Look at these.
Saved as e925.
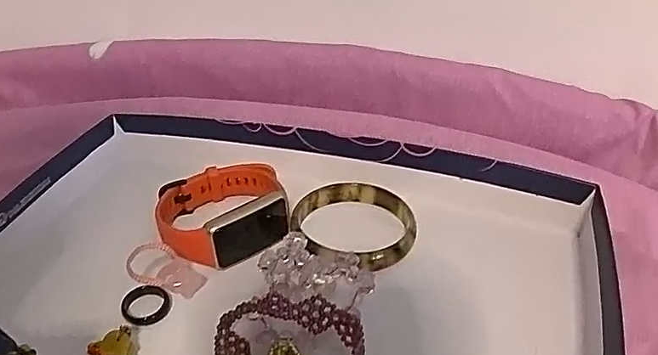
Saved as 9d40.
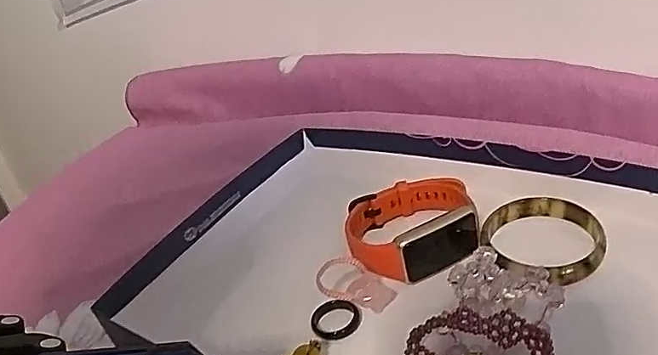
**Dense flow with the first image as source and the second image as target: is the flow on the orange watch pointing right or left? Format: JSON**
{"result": "right"}

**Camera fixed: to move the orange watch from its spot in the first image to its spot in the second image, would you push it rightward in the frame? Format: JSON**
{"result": "yes"}

